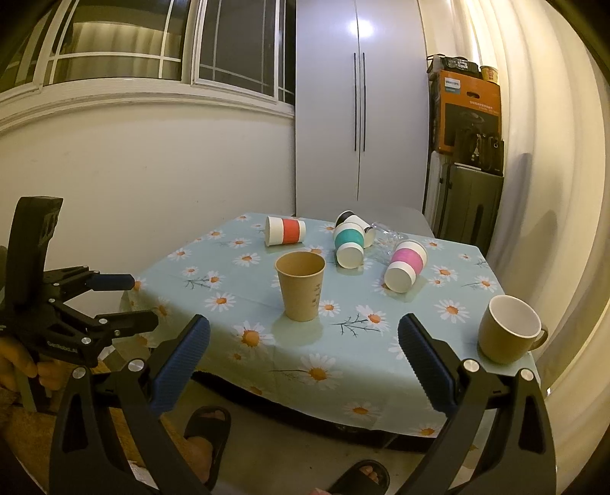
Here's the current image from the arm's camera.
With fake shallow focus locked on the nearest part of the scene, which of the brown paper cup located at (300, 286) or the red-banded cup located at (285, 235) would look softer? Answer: the red-banded cup
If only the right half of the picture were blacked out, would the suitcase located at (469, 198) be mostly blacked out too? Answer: yes
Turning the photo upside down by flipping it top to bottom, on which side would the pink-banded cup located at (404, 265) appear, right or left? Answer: right
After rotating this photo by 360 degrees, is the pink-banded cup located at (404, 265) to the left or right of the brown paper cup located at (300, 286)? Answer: right
